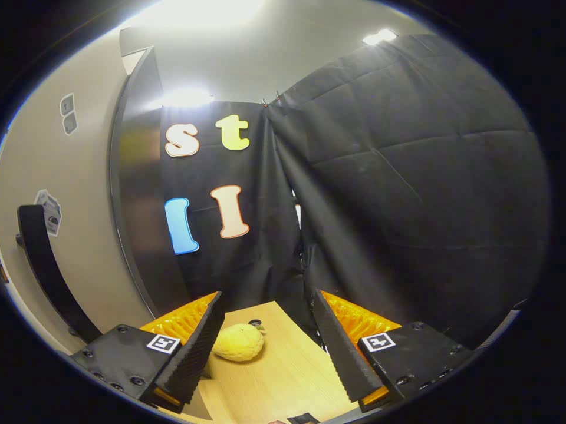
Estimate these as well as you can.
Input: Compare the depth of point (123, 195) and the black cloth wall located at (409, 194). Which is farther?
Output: I think the black cloth wall located at (409, 194).
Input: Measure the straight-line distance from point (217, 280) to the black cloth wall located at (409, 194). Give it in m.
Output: About 0.966 meters, straight-line.
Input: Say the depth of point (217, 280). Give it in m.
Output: The camera is 0.894 meters from point (217, 280).
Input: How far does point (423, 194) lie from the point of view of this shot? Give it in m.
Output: It's roughly 0.432 meters from the lens.
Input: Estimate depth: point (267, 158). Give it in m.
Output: I'd estimate 1.089 meters.
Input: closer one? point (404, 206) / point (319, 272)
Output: Looks like point (404, 206).
